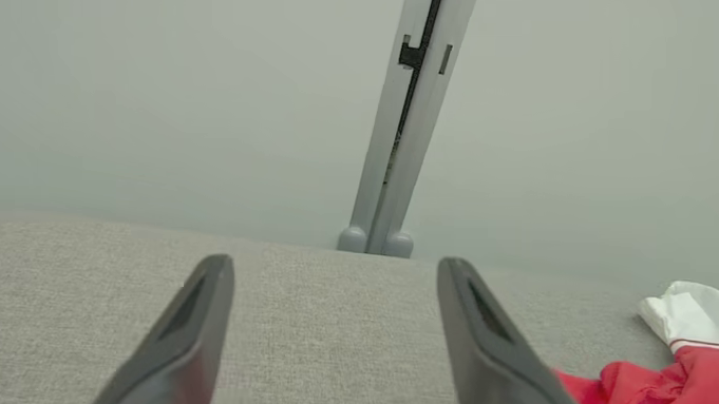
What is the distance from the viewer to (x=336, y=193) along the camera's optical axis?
70.2 cm

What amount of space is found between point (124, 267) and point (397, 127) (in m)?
0.433

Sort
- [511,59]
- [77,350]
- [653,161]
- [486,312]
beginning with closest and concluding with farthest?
[486,312]
[77,350]
[511,59]
[653,161]

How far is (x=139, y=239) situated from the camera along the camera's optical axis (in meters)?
0.357

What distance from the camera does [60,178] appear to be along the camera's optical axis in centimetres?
63.6

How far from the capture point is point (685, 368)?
1.028ft

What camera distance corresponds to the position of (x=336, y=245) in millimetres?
735

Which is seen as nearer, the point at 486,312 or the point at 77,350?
the point at 486,312

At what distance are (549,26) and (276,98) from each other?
33.8cm

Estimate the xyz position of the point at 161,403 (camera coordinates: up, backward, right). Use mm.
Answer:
(-28, -68, -28)

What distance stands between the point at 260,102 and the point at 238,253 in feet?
1.022

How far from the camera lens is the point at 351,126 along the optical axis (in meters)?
0.665

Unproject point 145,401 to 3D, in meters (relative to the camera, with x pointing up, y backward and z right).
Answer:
(-0.027, -0.066, -0.029)

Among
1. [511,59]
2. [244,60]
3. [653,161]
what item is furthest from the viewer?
[653,161]

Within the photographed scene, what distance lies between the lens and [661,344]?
38.6 centimetres

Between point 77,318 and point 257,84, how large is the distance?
414 mm

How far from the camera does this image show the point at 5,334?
0.243 metres

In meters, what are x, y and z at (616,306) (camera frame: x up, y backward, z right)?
(-0.086, -0.429, 0.209)

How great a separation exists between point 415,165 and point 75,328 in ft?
1.685

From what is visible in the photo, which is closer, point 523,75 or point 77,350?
point 77,350

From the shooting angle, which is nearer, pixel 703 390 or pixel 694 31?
pixel 703 390

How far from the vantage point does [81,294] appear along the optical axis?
285mm

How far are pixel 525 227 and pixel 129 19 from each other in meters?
0.590
